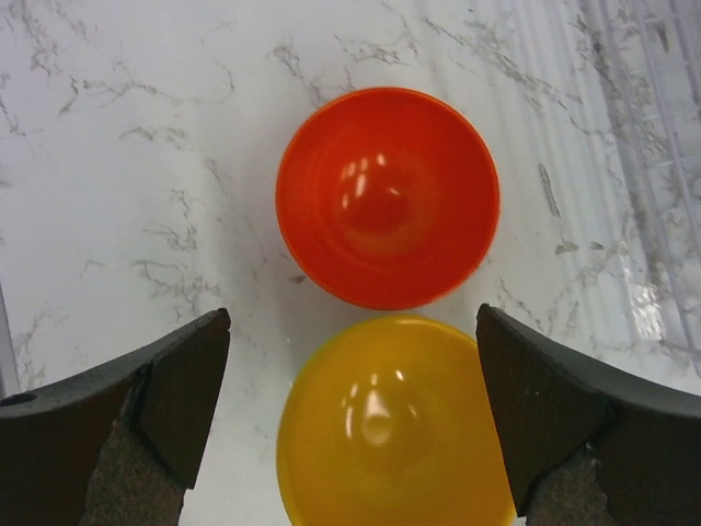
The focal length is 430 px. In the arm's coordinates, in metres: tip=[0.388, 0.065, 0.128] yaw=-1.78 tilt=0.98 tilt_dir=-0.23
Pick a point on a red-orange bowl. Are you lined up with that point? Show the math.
Red-orange bowl: at (386, 197)
Spot straight below the gripper: (349, 313)
Gap right in the picture: about 0.021 m
Gap up in the picture: about 0.066 m
Picture right, in the arm's axes = (cos(yaw), sin(yaw)) = (cos(-1.78), sin(-1.78)) = (-0.208, -0.978)
Picture up, in the arm's axes = (-sin(yaw), cos(yaw)) = (0.978, -0.208)
Move = gap right * picture right + gap up * picture up = 0.021 * (-0.208, -0.978) + 0.066 * (0.978, -0.208) = (0.060, -0.034) m
New position = tip + move = (0.388, 0.065) + (0.060, -0.034) = (0.448, 0.031) m
Length of the move = sqrt(0.060^2 + (-0.034)^2) = 0.069 m
Lined up (within 0.02 m)? 0.069 >= 0.02, so no
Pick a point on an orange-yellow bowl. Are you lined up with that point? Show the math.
Orange-yellow bowl: at (383, 429)
Spot straight below the gripper: (349, 313)
Gap right in the picture: about 0.018 m
Gap up in the picture: about -0.060 m
Picture right, in the arm's axes = (cos(yaw), sin(yaw)) = (cos(-1.78), sin(-1.78)) = (-0.208, -0.978)
Picture up, in the arm's axes = (-sin(yaw), cos(yaw)) = (0.978, -0.208)
Move = gap right * picture right + gap up * picture up = 0.018 * (-0.208, -0.978) + (-0.060) * (0.978, -0.208) = (-0.062, -0.005) m
New position = tip + move = (0.388, 0.065) + (-0.062, -0.005) = (0.326, 0.060) m
Length of the move = sqrt((-0.062)^2 + (-0.005)^2) = 0.062 m
Lined up (within 0.02 m)? 0.062 >= 0.02, so no
